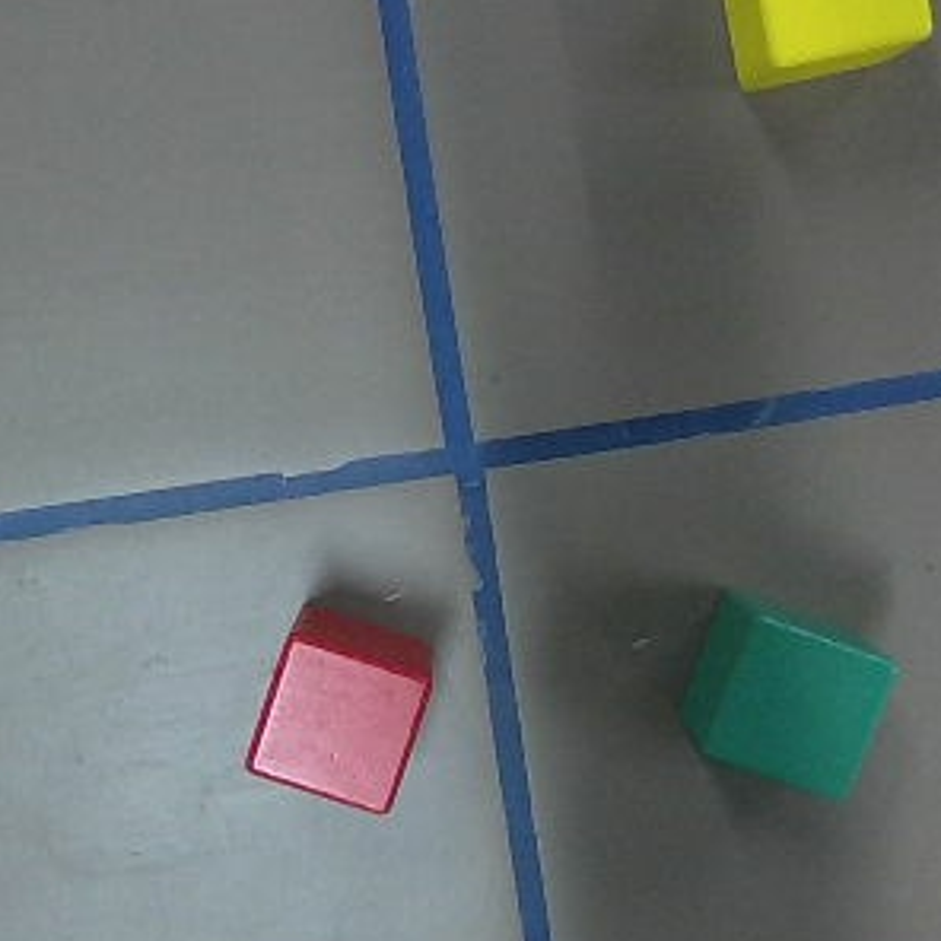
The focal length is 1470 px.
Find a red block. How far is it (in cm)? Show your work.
Position in the image: (351, 691)
Opposite edges: (315, 794), (371, 628)
Size in the image = sqrt((371 - 315)^2 + (794 - 628)^2) = 175 px
Real size: about 5.8 cm
Distance = focal length * real size / size in the image = 1470 * 5.8 / 175 = 48.7 cm
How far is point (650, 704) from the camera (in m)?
0.521
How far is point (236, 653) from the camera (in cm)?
51.8
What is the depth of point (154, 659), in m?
0.519
